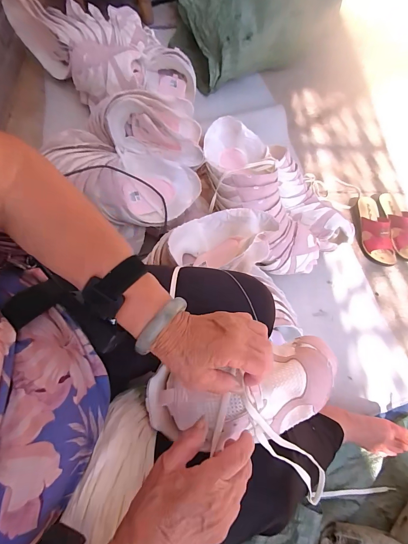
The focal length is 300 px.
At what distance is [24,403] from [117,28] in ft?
3.856

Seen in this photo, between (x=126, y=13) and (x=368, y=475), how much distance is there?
149.0 cm

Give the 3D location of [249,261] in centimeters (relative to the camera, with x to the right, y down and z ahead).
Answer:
(8.8, -1.8, 56.0)

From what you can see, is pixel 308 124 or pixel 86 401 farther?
pixel 308 124

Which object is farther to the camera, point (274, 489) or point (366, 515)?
point (366, 515)

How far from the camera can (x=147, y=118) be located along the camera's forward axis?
69.0 cm

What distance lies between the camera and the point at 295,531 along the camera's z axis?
1.845 ft

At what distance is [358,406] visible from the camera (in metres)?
0.680

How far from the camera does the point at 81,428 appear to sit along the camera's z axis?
30.9 cm

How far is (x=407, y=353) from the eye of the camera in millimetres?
737

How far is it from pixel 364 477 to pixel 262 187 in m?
0.669

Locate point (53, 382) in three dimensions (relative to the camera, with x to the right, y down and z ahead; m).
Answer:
(-0.136, 0.102, 0.288)

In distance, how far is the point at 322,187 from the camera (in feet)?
3.137

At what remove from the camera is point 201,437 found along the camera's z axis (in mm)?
287

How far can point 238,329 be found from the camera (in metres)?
0.287

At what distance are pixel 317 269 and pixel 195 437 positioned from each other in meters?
0.659

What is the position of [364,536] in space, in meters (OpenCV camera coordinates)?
(0.300, 0.492, 0.525)

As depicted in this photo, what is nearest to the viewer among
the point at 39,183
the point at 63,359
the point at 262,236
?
the point at 39,183

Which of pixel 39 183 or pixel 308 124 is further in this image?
pixel 308 124

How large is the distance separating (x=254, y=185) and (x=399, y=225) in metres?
0.500

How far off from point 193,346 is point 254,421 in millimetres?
128

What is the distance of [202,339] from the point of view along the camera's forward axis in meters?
0.275

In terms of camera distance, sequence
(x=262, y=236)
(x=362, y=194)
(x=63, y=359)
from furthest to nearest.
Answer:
(x=362, y=194)
(x=262, y=236)
(x=63, y=359)
